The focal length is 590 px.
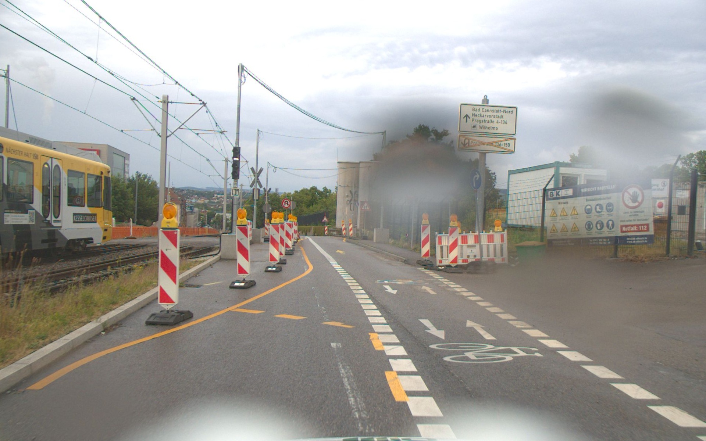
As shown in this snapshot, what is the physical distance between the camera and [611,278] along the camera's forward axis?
1340 centimetres

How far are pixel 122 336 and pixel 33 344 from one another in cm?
103

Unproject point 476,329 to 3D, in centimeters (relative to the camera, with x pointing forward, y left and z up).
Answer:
(820, -162, -149)

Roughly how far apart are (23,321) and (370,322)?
450 cm

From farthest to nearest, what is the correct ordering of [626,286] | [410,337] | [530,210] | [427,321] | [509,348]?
[530,210], [626,286], [427,321], [410,337], [509,348]

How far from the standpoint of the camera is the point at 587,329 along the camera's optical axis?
327 inches

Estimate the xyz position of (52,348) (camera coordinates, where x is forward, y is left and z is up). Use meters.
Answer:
(6.25, 3.23, -1.32)

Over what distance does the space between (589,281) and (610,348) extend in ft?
22.3

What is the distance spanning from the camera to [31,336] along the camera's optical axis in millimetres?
6820

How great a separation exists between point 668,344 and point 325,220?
7071cm

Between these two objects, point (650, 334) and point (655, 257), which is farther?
point (655, 257)

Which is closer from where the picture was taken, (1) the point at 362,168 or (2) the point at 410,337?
(2) the point at 410,337

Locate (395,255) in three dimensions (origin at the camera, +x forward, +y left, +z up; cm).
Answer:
(2308, -144, -142)

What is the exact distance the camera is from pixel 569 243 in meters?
17.7

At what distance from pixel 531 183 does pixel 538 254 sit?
37.0 feet

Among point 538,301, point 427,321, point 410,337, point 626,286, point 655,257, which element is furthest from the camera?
point 655,257

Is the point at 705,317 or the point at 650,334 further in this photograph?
the point at 705,317

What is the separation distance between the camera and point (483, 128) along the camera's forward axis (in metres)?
19.0

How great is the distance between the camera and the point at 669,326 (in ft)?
27.8

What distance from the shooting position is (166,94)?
30.6 m

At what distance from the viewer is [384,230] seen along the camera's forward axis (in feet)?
122

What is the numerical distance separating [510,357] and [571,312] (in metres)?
3.47

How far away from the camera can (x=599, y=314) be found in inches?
371
